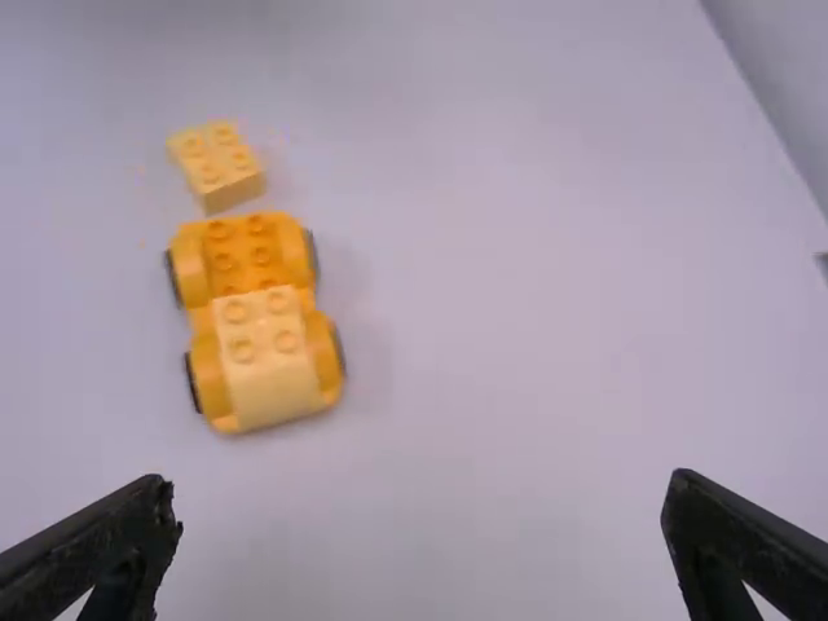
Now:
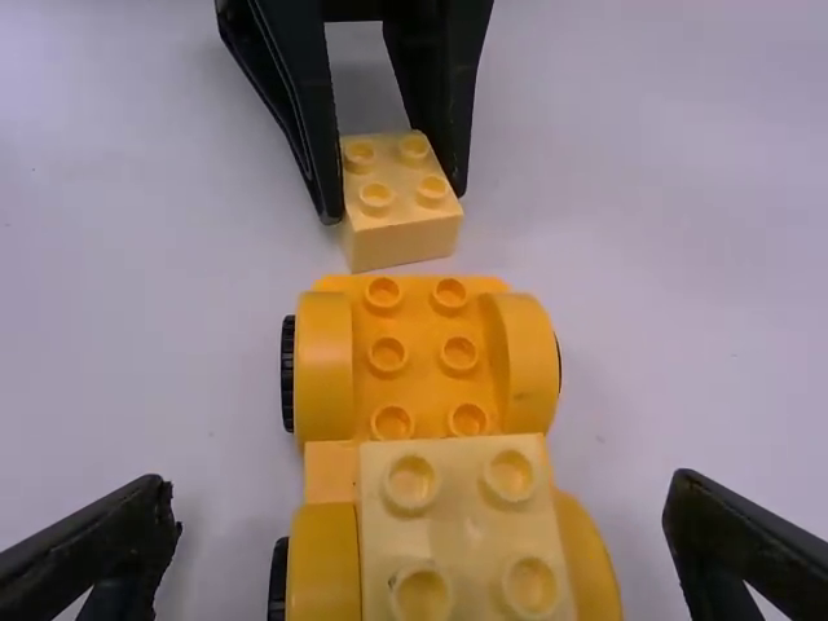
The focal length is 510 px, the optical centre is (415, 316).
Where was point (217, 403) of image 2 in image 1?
[136, 301]
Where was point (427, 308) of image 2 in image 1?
[243, 234]
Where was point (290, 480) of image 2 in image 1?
[185, 332]
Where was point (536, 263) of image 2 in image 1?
[314, 193]
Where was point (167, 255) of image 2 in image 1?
[80, 222]
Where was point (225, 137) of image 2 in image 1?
[94, 134]
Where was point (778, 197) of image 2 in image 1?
[474, 126]
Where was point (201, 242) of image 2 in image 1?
[99, 211]
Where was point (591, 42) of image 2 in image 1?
[354, 14]
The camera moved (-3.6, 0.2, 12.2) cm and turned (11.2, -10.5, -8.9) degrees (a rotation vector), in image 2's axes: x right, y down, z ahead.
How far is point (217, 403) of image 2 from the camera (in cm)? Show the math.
Same point in image 1: (136, 301)
Lens distortion: small
Without the rotation = (136, 301) rotated by (-11.2, 10.5, 8.9) degrees = (244, 365)
Disparity in y = 365 - 403 = -38 px
Pixels from centre = 365 - 316 = 49 px
Depth = (focal length * move down - pixels from centre * move ahead) / disparity = (510 * 0.2 - 49 * 12.2) / (-38) = (102 - 597.8) / (-38) = -495.8 / (-38) = 13.0 cm
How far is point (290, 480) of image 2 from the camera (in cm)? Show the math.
Same point in image 1: (185, 332)
Lens distortion: small
Without the rotation = (185, 332) rotated by (-11.2, 10.5, 8.9) degrees = (280, 402)
Disparity in y = 402 - 480 = -78 px
Pixels from centre = 402 - 316 = 86 px
Depth = (focal length * move down - pixels from centre * move ahead) / disparity = (510 * 0.2 - 86 * 12.2) / (-78) = (102 - 1049.2) / (-78) = -947.2 / (-78) = 12.1 cm
